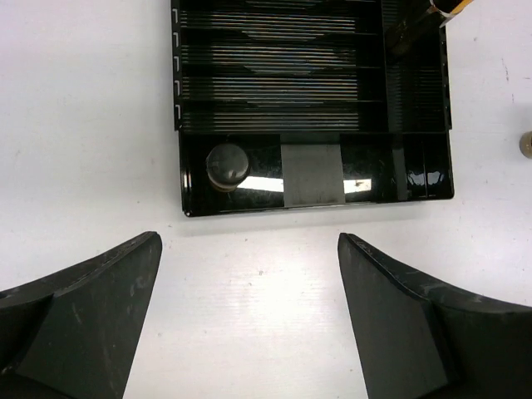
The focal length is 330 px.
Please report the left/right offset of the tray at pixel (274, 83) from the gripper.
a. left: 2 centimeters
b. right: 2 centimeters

b

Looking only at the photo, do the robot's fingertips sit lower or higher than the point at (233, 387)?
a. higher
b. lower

a

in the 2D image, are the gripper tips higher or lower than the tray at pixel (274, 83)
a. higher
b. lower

b

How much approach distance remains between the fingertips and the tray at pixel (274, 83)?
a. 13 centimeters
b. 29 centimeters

b

